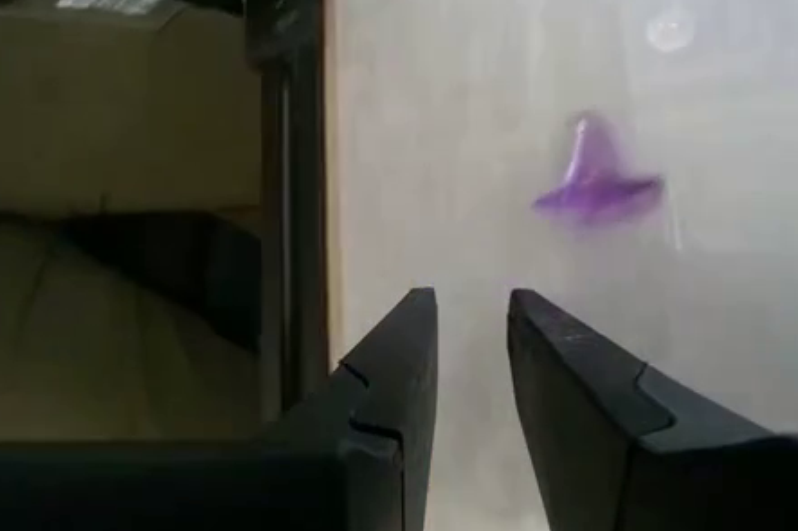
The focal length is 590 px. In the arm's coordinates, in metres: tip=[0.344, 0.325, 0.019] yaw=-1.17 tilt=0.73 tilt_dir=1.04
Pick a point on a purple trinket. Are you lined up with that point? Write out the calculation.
Purple trinket: pixel (597, 189)
Going straight down, the gripper lands at: (518, 330)
Error right in the image ≈ 0.017 m
Error up in the image ≈ 0.028 m
Image right, in the arm's axes = (cos(yaw), sin(yaw)) = (cos(-1.17), sin(-1.17)) = (0.390, -0.921)
Image up, in the arm's axes = (-sin(yaw), cos(yaw)) = (0.921, 0.390)
Move = error right · image right + error up · image up = 0.017 · (0.390, -0.921) + 0.028 · (0.921, 0.390) = (0.032, -0.005) m
Goal = tip + move = (0.344, 0.325) + (0.032, -0.005) = (0.376, 0.320) m
Distance to move = √(0.032² + (-0.005)²) = 0.032 m
Lined up (within 0.02 m)? 0.032 ≥ 0.02, so no
